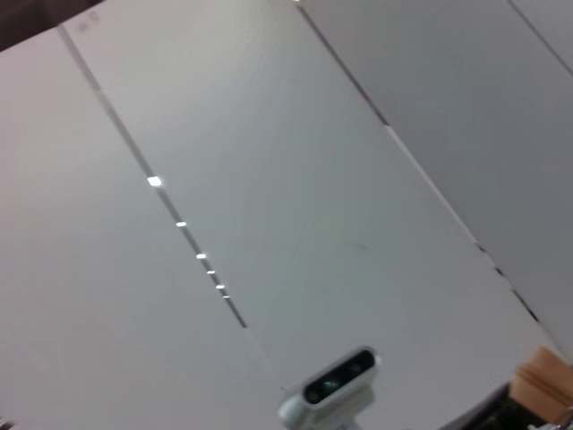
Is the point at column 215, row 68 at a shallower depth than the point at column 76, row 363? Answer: no
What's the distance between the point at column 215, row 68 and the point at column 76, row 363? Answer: around 56.6 centimetres
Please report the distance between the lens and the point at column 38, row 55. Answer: around 102.1 centimetres
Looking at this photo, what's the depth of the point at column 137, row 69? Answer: around 101.5 centimetres
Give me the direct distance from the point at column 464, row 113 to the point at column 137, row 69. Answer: around 59.8 centimetres
